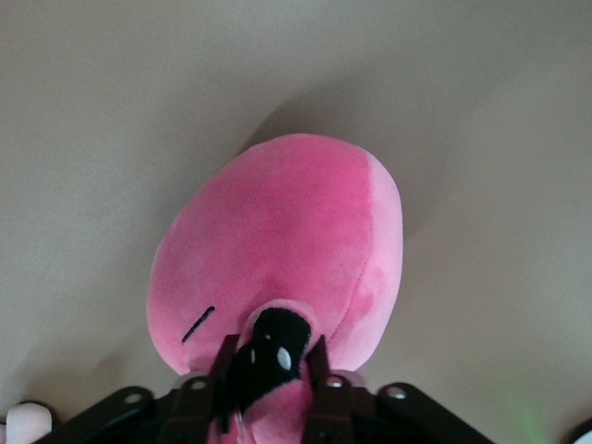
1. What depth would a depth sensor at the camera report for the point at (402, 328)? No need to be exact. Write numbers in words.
Thirty-six centimetres
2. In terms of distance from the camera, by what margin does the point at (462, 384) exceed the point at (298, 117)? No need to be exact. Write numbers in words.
Fourteen centimetres
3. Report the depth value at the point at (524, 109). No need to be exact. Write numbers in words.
Twenty-seven centimetres
